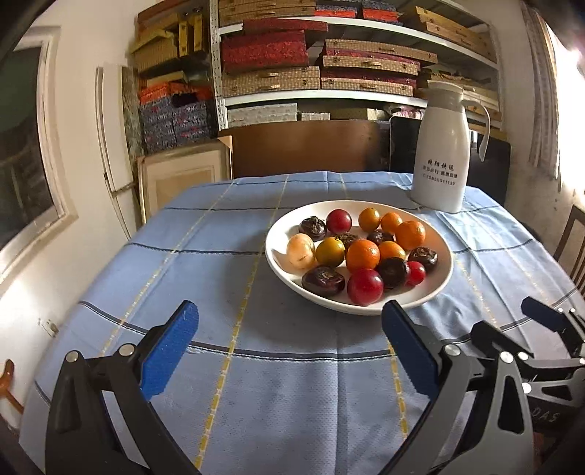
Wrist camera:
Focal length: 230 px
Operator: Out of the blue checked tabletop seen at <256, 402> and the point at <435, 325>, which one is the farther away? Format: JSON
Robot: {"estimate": "point at <435, 325>"}
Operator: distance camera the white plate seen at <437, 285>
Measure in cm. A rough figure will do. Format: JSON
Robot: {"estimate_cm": 21}
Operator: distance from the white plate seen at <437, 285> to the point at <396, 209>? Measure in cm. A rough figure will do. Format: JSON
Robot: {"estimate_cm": 18}
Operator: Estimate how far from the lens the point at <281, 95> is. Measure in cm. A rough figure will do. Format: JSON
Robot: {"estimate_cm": 101}
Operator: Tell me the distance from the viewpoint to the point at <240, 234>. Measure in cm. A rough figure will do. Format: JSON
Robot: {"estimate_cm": 39}
